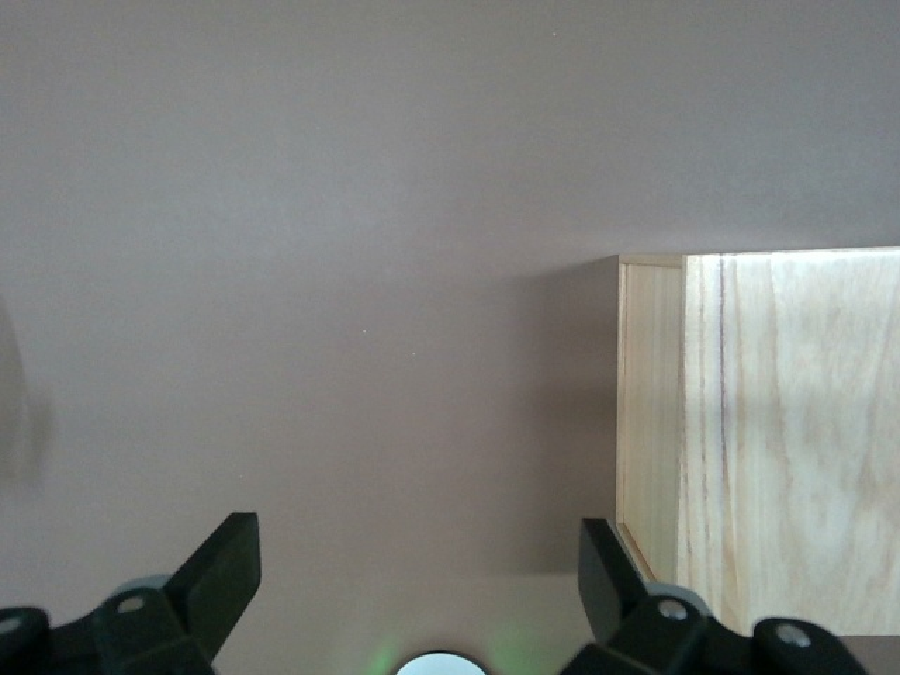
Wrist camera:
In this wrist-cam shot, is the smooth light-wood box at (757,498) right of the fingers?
Yes
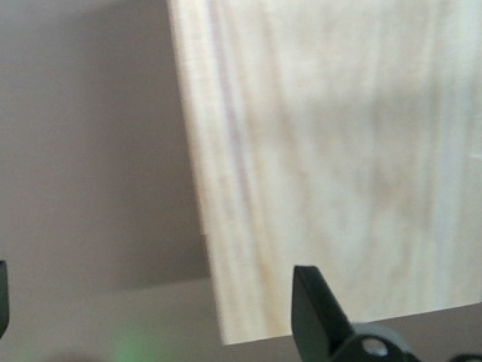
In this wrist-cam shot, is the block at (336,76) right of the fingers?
Yes
